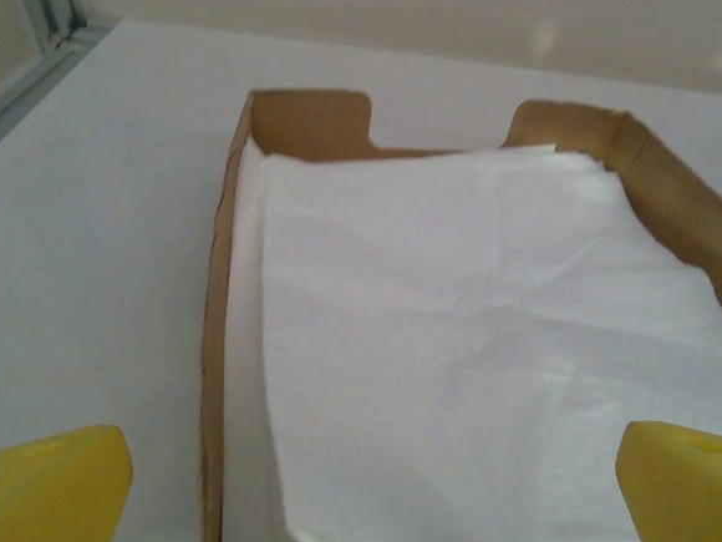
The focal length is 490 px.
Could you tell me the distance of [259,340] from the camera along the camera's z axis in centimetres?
16.8

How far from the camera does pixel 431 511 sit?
13.6cm

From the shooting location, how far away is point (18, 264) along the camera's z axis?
0.21 m

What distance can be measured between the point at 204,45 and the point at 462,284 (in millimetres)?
319

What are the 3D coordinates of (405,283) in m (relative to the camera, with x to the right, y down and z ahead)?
(0.018, 0.005, 0.200)

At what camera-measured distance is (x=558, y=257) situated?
0.22 metres

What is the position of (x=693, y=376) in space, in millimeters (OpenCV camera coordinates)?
(127, 40, 184)

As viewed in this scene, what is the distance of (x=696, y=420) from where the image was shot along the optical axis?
17.0cm

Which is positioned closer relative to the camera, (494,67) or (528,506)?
(528,506)

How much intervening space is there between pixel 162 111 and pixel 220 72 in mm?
70

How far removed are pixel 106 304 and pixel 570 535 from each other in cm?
19.0

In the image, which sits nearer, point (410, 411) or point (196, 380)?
point (410, 411)

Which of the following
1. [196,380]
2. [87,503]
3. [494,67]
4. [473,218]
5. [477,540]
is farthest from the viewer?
[494,67]

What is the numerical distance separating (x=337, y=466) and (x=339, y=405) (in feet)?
0.07

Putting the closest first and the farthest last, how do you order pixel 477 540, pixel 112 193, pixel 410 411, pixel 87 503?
pixel 87 503
pixel 477 540
pixel 410 411
pixel 112 193

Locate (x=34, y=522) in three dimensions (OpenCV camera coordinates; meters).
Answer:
(-0.047, 0.036, 0.070)

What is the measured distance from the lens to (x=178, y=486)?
159 mm

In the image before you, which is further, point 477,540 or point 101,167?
point 101,167

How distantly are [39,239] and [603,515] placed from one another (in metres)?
0.25

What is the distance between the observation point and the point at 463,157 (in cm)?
26.3

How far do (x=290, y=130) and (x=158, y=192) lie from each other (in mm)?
79

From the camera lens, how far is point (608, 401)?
17.2cm

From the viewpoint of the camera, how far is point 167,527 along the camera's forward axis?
150 mm
